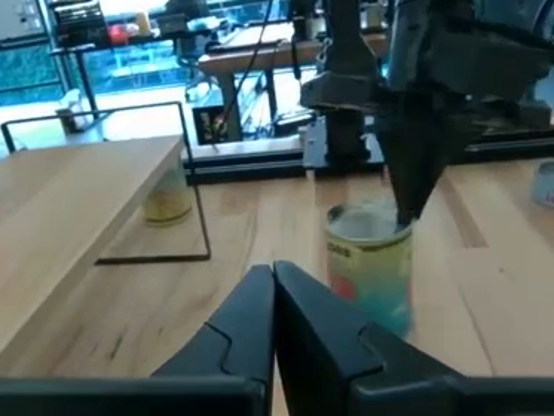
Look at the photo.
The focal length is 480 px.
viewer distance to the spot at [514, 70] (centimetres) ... 30.8
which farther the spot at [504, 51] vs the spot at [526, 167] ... spot at [526, 167]
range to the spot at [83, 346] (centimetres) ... 42.0
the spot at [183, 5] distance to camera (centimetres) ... 346.0
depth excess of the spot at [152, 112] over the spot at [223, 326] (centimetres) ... 351.1
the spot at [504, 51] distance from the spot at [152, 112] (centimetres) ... 351.6
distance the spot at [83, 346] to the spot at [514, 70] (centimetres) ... 39.8
